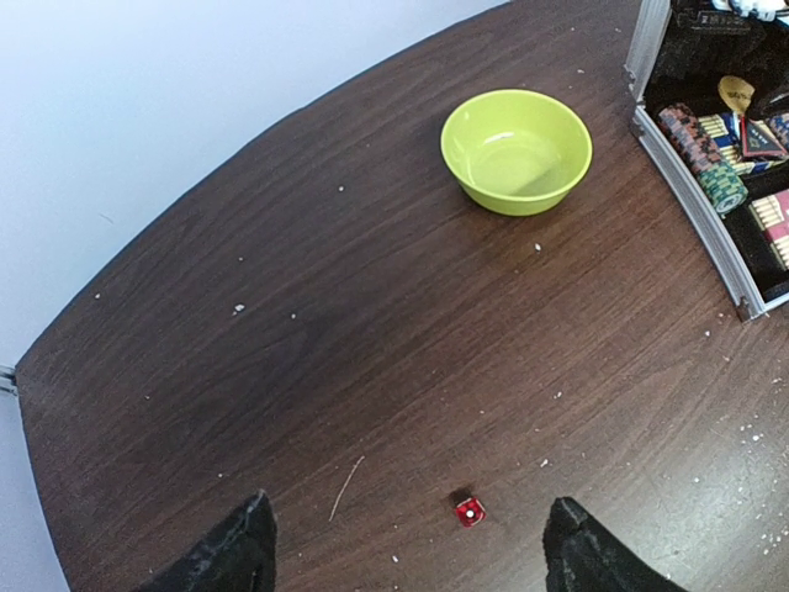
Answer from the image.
Looking at this wrist-camera photo, should the end effector go up or down to be pointed right at the lime-green bowl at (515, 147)? Up, toward the lime-green bowl.
Is the gap between the fingertips and the tiny red die smaller than 77 mm? no
What's the remaining forward stroke to the lime-green bowl? Roughly is fine. 292 mm in the pointing direction.
Need to know: does aligning with the lime-green bowl require a leftward move of the jaws? no
